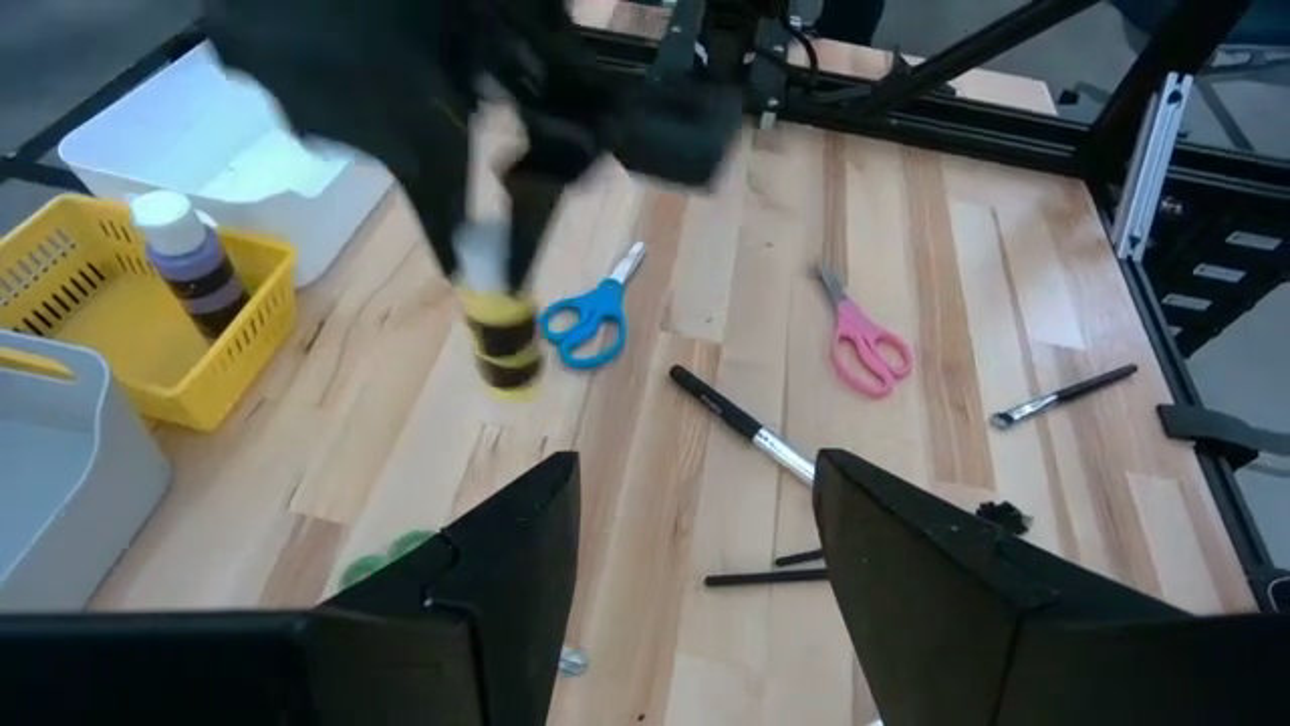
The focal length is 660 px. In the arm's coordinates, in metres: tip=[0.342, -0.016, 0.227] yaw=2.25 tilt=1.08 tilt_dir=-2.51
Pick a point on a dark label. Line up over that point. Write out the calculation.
Dark label: at (186, 263)
Going straight down, the gripper lands: below the picture
Gap right in the picture ≈ -0.242 m
Gap up in the picture ≈ 0.210 m
Picture right, in the arm's axes = (cos(yaw), sin(yaw)) = (cos(2.25), sin(2.25)) = (-0.628, 0.778)
Picture up, in the arm's axes = (-sin(yaw), cos(yaw)) = (-0.778, -0.628)
Move = gap right × picture right + gap up × picture up = -0.242 × (-0.628, 0.778) + 0.210 × (-0.778, -0.628) = (-0.011, -0.320) m
New position = tip + move = (0.342, -0.016) + (-0.011, -0.320) = (0.331, -0.336) m
Distance to move = √((-0.011)² + (-0.320)²) = 0.320 m
Lined up to begin with (within 0.02 m)? 0.320 ≥ 0.02, so no
